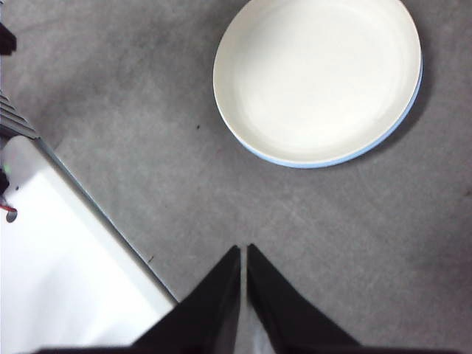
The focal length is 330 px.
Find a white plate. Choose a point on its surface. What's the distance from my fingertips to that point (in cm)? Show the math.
Where the fingertips would meet: at (244, 255), depth ≈ 12.3 cm
White plate: at (319, 73), depth ≈ 35.3 cm
Ahead = object depth − fingertip depth = 35.3 − 12.3 = 23.0 cm
Right of the fingertips ≈ 8.1 cm
Down from the fingertips ≈ -13.8 cm
Distance = √(ahead² + right² + down²) = √(23.0² + 8.1² + (-13.8)²) = 28.0 cm
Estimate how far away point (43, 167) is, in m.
0.45
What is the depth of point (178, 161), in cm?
38.8
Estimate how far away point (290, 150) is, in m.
0.34
